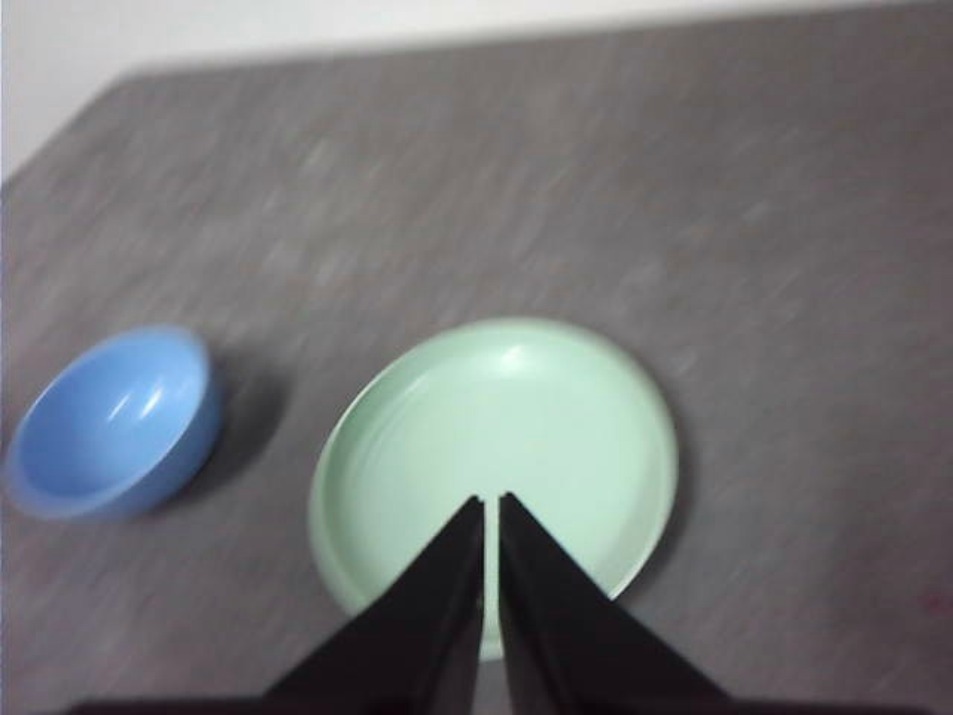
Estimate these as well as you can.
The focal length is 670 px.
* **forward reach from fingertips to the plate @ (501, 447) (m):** 0.247
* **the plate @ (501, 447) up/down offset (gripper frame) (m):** down: 0.123
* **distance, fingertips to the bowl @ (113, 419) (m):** 0.440
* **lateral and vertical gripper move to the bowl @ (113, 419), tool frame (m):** left: 0.263; down: 0.142
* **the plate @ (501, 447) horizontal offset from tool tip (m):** right: 0.007
